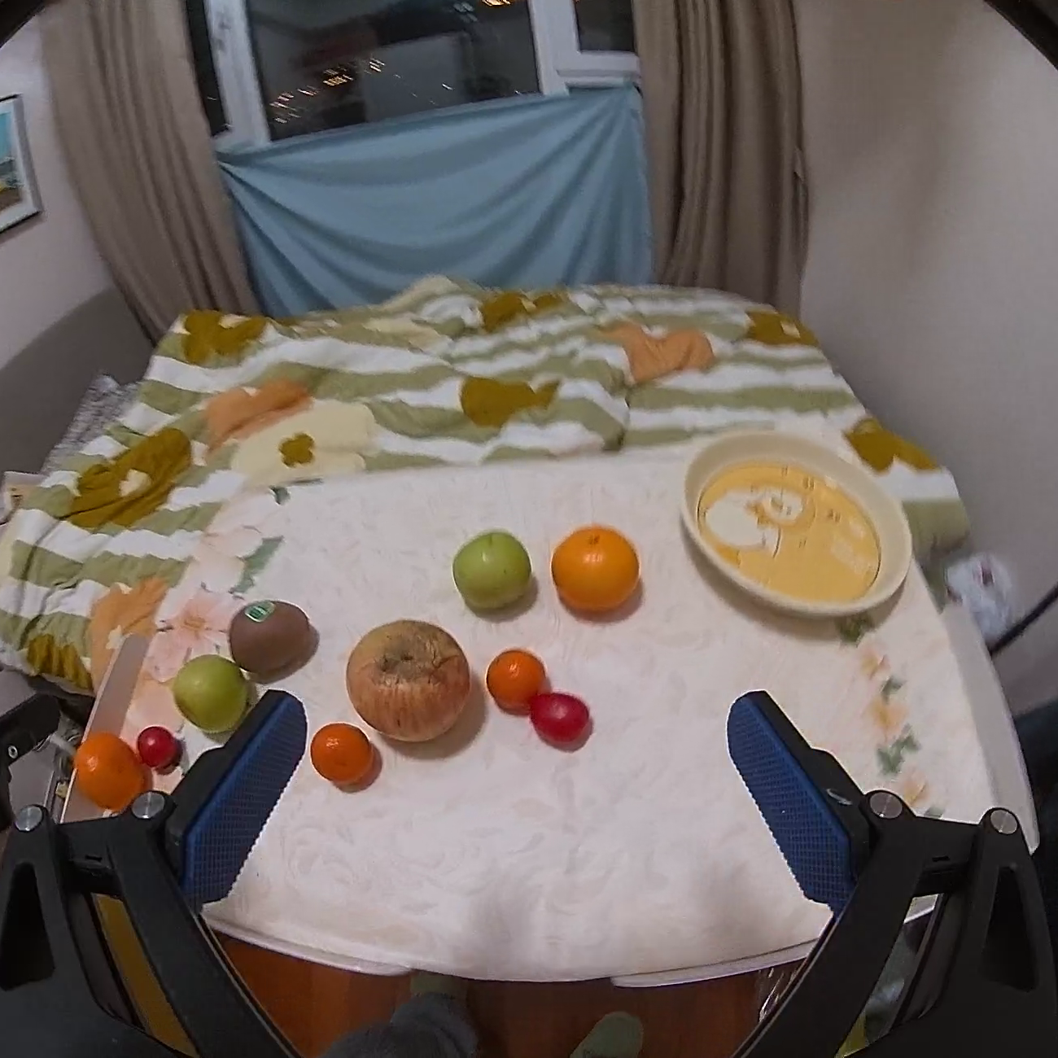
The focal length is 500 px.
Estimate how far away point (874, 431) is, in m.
0.563
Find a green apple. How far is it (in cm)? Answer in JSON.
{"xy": [210, 692], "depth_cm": 27.8}
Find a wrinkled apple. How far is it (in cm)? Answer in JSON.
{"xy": [408, 680], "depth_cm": 25.3}
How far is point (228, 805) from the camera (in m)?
0.068
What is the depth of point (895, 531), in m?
0.311
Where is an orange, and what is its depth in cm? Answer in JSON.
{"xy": [594, 568], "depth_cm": 30.7}
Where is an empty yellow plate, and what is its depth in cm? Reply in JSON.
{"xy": [796, 526], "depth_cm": 35.6}
